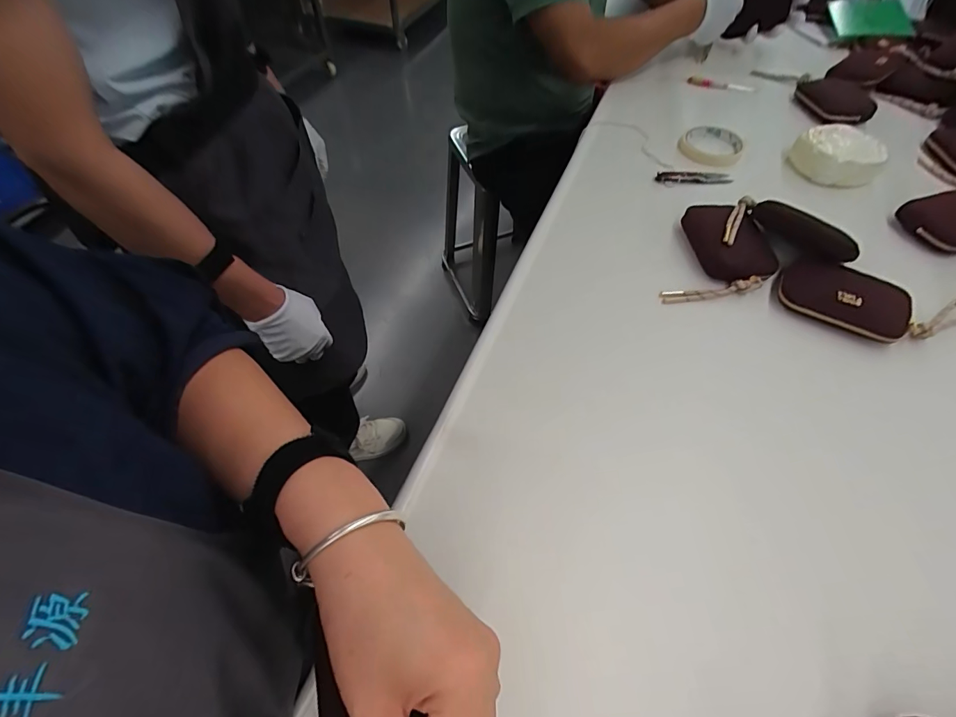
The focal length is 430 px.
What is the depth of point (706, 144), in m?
0.643
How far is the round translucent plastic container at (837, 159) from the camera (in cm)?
60.0
